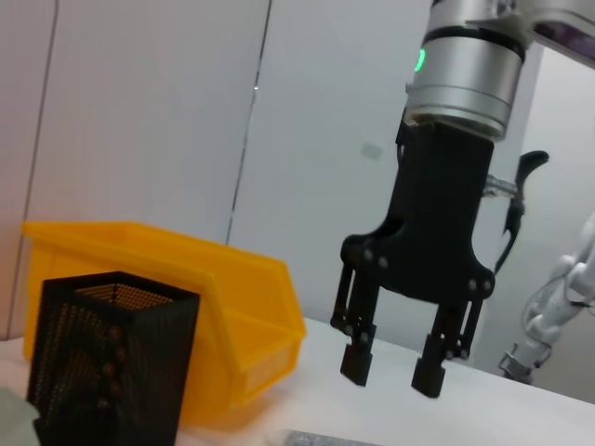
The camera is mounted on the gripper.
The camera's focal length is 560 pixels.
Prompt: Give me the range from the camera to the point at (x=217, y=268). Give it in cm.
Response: I'd say 55.2cm.

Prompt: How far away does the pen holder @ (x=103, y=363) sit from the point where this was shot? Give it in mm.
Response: 330mm, roughly.

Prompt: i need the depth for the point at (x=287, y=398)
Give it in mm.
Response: 527mm from the camera.

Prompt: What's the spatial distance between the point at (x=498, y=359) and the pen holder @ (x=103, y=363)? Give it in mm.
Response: Roughly 2383mm in a straight line.

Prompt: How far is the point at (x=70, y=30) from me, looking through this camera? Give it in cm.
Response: 52.8cm, roughly.

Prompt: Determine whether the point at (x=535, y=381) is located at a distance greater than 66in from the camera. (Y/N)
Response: Y.

